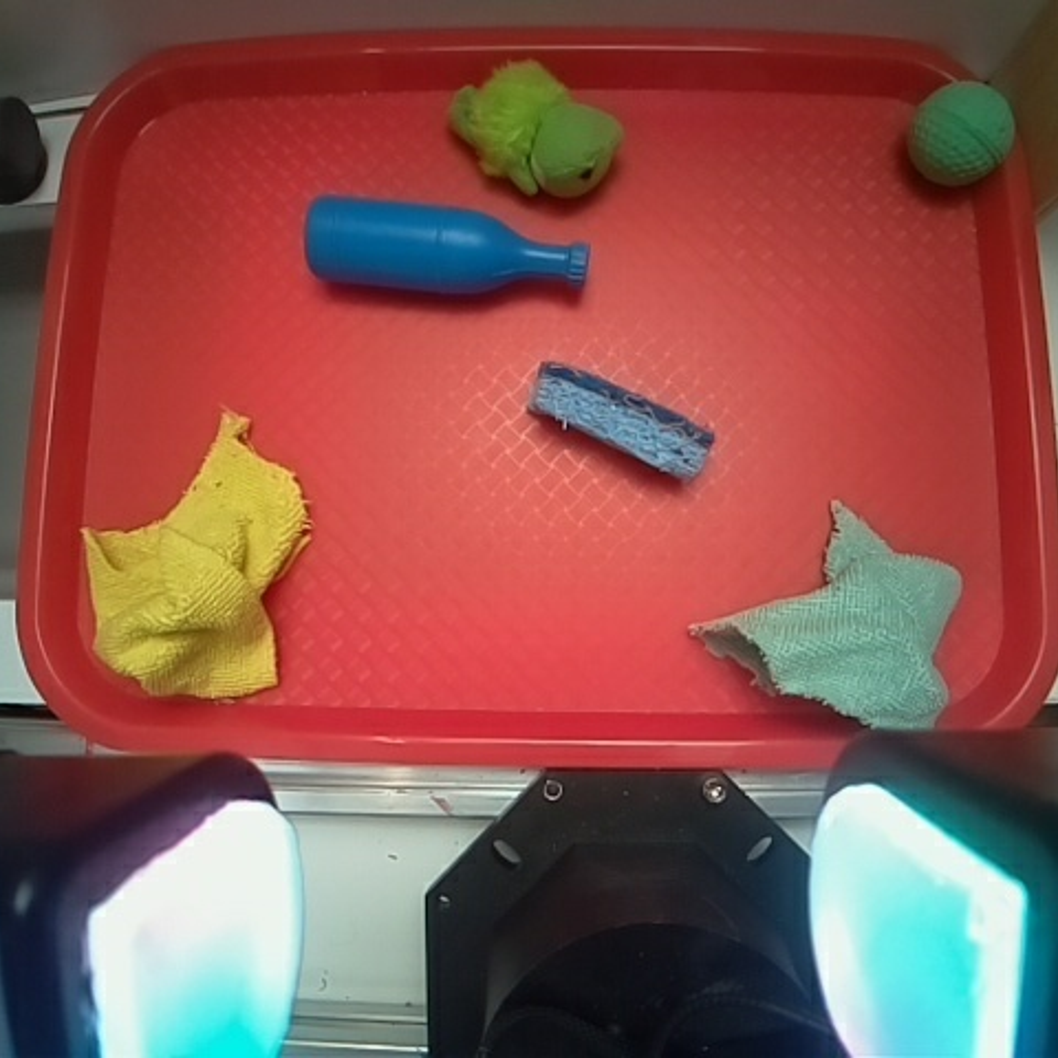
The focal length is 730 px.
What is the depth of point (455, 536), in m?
0.348
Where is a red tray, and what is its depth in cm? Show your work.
Position in the image: (488, 605)
Opposite edges: (36, 398), (1048, 398)
Size in the image = 1048 - 36 = 1012 px
Actual size ~ 48.5 cm
Depth = focal length * actual size / size in the image = 730 * 48.5 / 1012 = 35.0 cm
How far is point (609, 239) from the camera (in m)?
0.360
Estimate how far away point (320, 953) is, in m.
0.330
